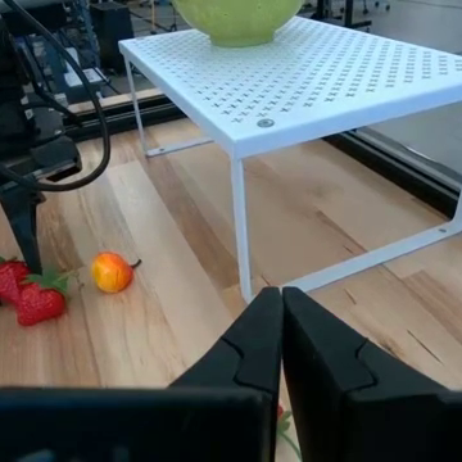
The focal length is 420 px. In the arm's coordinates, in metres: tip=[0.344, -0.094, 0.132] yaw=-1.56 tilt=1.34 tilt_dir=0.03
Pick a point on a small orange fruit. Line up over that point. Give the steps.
Small orange fruit: at (111, 270)
Going straight down, the gripper lands: below the image
Gap right in the image ~ -0.126 m
Gap up in the image ~ 0.172 m
Image right, in the arm's axes = (cos(yaw), sin(yaw)) = (cos(-1.56), sin(-1.56)) = (0.011, -1.000)
Image up, in the arm's axes = (-sin(yaw), cos(yaw)) = (1.000, 0.011)
Move = gap right * image right + gap up * image up = -0.126 * (0.011, -1.000) + 0.172 * (1.000, 0.011) = (0.171, 0.128) m
New position = tip + move = (0.344, -0.094) + (0.171, 0.128) = (0.515, 0.034) m
Distance to move = sqrt(0.171**2 + 0.128**2) = 0.214 m
Lined up before the move (within 0.02 m)? 0.214 >= 0.02, so no
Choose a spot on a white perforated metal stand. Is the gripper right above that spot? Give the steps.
White perforated metal stand: at (336, 78)
Going straight down, the gripper lands: below the image
Gap right in the image ~ 0.056 m
Gap up in the image ~ 0.232 m
Image right, in the arm's axes = (cos(yaw), sin(yaw)) = (cos(-1.56), sin(-1.56)) = (0.011, -1.000)
Image up, in the arm's axes = (-sin(yaw), cos(yaw)) = (1.000, 0.011)
Move = gap right * image right + gap up * image up = 0.056 * (0.011, -1.000) + 0.232 * (1.000, 0.011) = (0.233, -0.053) m
New position = tip + move = (0.344, -0.094) + (0.233, -0.053) = (0.577, -0.147) m
Distance to move = sqrt(0.233**2 + (-0.053)**2) = 0.239 m
Lined up (within 0.02 m)? 0.239 >= 0.02, so no
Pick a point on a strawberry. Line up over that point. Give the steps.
Strawberry: at (8, 275)
Going straight down, the gripper lands: below the image
Gap right in the image ~ -0.203 m
Gap up in the image ~ 0.164 m
Image right, in the arm's axes = (cos(yaw), sin(yaw)) = (cos(-1.56), sin(-1.56)) = (0.011, -1.000)
Image up, in the arm's axes = (-sin(yaw), cos(yaw)) = (1.000, 0.011)
Move = gap right * image right + gap up * image up = -0.203 * (0.011, -1.000) + 0.164 * (1.000, 0.011) = (0.162, 0.205) m
New position = tip + move = (0.344, -0.094) + (0.162, 0.205) = (0.506, 0.111) m
Distance to move = sqrt(0.162**2 + 0.205**2) = 0.261 m
Lined up before the move (within 0.02 m)? 0.261 >= 0.02, so no
